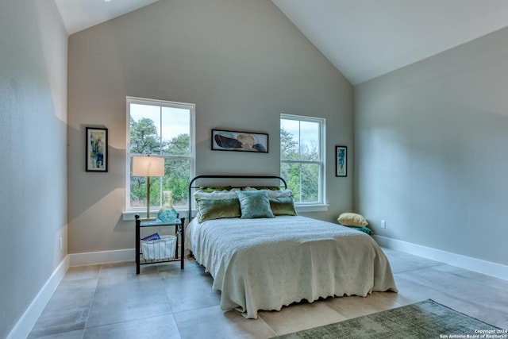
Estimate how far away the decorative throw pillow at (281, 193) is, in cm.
430.5
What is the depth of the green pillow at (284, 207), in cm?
411.7
